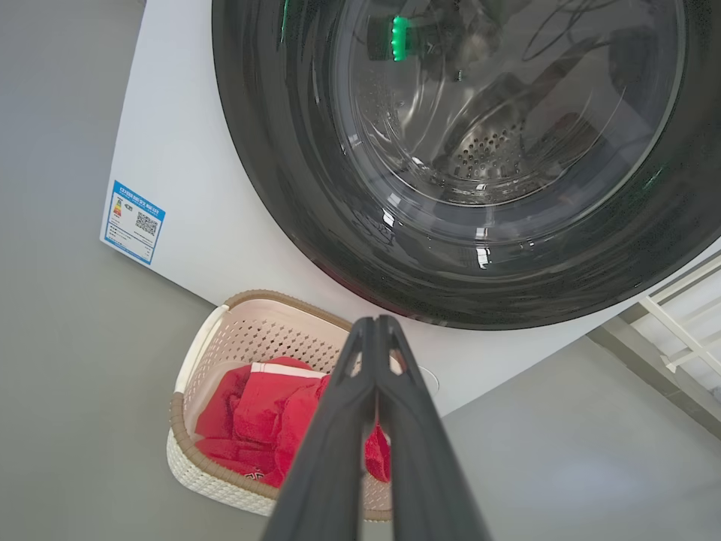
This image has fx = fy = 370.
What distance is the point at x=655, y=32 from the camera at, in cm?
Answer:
24.5 centimeters
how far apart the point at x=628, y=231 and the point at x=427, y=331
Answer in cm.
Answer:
25.0 centimeters
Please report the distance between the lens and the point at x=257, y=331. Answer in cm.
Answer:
46.9 centimeters
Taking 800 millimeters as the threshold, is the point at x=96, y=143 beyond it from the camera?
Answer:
no
